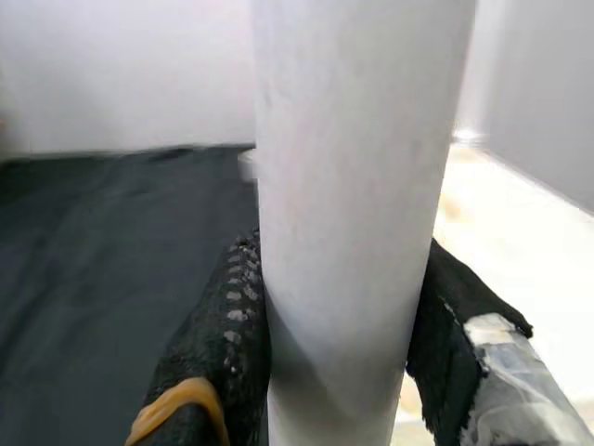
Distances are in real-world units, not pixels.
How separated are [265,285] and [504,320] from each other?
0.132ft

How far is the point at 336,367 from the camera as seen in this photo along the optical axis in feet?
0.22

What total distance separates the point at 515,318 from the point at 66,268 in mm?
396

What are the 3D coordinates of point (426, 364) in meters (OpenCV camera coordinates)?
(0.024, 0.028, 0.070)

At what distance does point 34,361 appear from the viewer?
26.8 centimetres

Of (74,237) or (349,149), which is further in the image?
(74,237)

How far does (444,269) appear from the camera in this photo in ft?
0.23

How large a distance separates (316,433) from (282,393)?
0.038ft

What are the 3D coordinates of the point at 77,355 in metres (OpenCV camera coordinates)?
(-0.159, 0.101, 0.272)

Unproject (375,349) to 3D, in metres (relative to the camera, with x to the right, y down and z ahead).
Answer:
(0.014, 0.024, 0.067)

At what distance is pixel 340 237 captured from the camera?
0.06 m

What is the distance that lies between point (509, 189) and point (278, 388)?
0.47 m

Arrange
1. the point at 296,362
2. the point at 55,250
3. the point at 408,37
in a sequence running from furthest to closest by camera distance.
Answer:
the point at 55,250
the point at 296,362
the point at 408,37

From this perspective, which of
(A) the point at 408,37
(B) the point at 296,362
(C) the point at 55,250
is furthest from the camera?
(C) the point at 55,250

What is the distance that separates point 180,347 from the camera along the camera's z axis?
5.9 centimetres

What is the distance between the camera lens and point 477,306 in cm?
6.2

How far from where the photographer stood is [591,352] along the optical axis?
0.790 feet

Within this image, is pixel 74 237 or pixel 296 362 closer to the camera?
pixel 296 362

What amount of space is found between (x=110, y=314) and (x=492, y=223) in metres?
0.37

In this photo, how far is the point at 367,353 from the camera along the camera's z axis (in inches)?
2.61

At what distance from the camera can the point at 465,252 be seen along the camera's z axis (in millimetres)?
349

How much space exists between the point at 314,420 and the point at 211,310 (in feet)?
0.11
